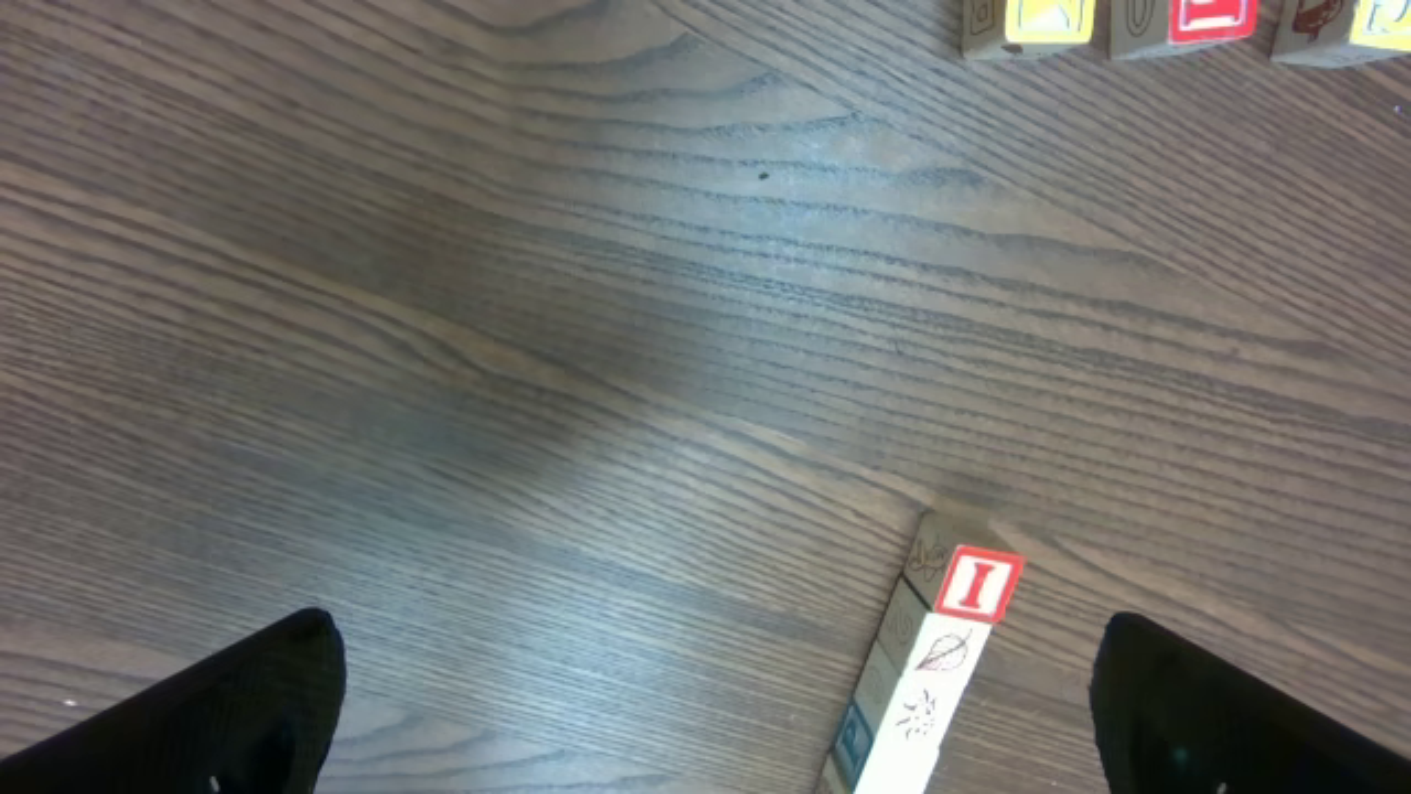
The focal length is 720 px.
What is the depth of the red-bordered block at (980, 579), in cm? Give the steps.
Physical size ≈ 2.9 cm
Endpoints: (967, 618), (991, 552)
Size in the image = √((991 - 967)² + (618 - 552)²) = 70 px
Depth = focal length · physical size / size in the image = 720 · 2.9 / 70 = 29.8 cm
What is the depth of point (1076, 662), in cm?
33.1
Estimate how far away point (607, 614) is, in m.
0.293
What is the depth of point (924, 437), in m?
0.290
